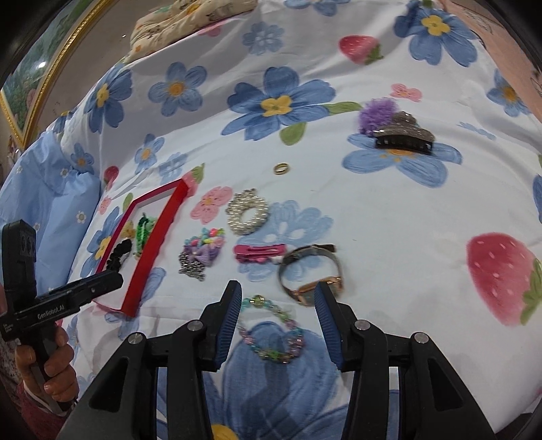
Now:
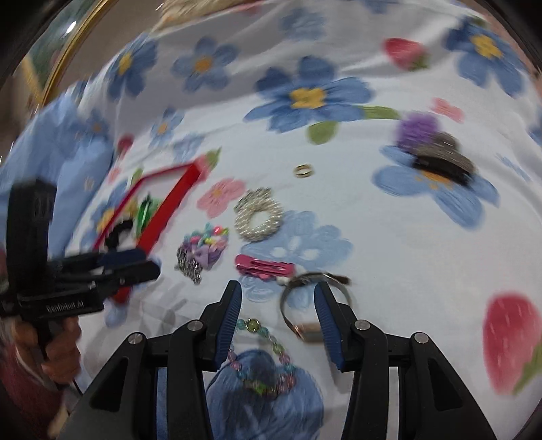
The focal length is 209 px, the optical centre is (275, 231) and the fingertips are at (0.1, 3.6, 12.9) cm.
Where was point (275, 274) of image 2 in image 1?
[270, 255]
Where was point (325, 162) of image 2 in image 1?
[299, 158]
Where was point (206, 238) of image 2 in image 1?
[204, 239]
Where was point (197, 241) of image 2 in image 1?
[197, 243]
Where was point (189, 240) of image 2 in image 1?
[189, 244]
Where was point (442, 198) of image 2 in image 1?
[407, 168]
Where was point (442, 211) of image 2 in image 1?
[409, 178]
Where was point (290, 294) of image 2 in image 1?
[286, 270]
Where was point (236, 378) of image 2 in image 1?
[251, 350]
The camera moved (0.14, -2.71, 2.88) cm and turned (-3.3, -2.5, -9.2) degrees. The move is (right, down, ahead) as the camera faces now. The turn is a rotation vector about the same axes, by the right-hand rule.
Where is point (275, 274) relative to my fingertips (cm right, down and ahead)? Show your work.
Same point in image 1: (270, 255)
Lens distortion: small
Corrected for the turn = (270, 255) rotated by (3.3, 2.5, 9.2) degrees = (276, 243)
Parallax in y = 243 − 274 = -31 px
Pixels from centre = 243 − 231 = 12 px
Depth = (focal length × move down − pixels from centre × move ahead) / parallax = (209 × (-2.71) − 12 × 2.88) / (-31) = (-566.39 − 34.56) / (-31) = -600.95 / (-31) = 19.4 cm
Right of the camera = (x − centre x) × depth / focal length = (275 − 275) × 19.4 / 209 = 0.0 cm
Down from the camera = (y − centre y) × depth / focal length = (274 − 231) × 19.4 / 209 = 4.0 cm
Offset = (right, down, depth) − fingertips = (0.0, 4.0, 19.4) − (0.1, 3.6, 12.9) = (-0.1, 0.4, 6.5) cm
Would closing now pinch that exact spot? no
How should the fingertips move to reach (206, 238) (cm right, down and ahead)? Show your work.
Same point in image 1: (204, 239)
Lens distortion: small
Corrected for the turn = (204, 239) rotated by (3.3, 2.5, 9.2) degrees = (215, 216)
Parallax in y = 216 − 238 = -22 px
Pixels from centre = 216 − 231 = -15 px
Depth = (focal length × move down − pixels from centre × move ahead) / parallax = (209 × (-2.71) − (-15) × 2.88) / (-22) = (-566.39 − (-43.2)) / (-22) = -523.19 / (-22) = 23.8 cm
Right of the camera ≈ -8.2 cm
Down from the camera ≈ 0.8 cm
Offset = (right, down, depth) − fingertips = (-8.2, 0.8, 23.8) − (0.1, 3.6, 12.9) = (-8.3, -2.8, 10.9) cm
Would closing now pinch that exact spot? no
